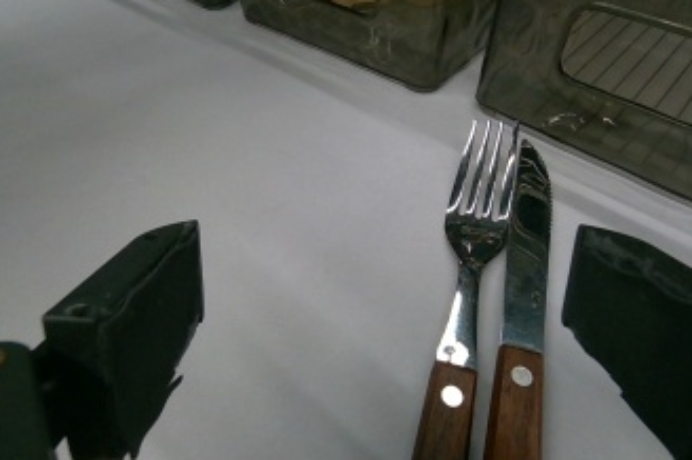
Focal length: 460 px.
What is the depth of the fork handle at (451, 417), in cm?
11.7
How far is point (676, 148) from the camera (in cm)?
17.2
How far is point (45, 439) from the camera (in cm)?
4.6
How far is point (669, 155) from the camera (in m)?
0.175
